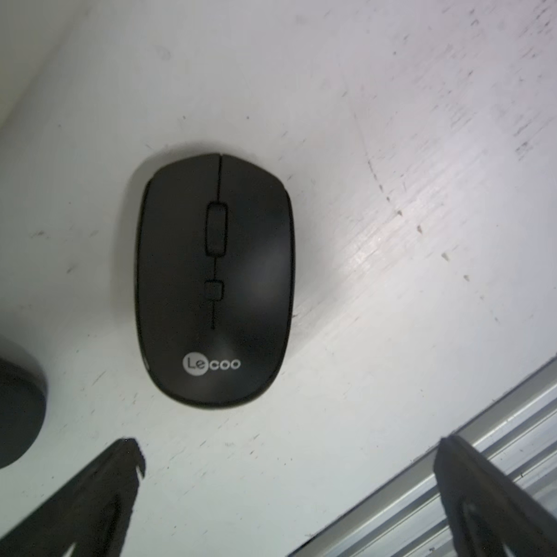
What's the black mouse's width, in inches? Answer in JSON.
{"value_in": 2.2}
Along whichever side is longest, how long is the black mouse, in inches? Answer in JSON.
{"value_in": 3.4}
Along the viewing direction, how far away is the black mouse, in inches? Answer in JSON.
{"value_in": 4.2}
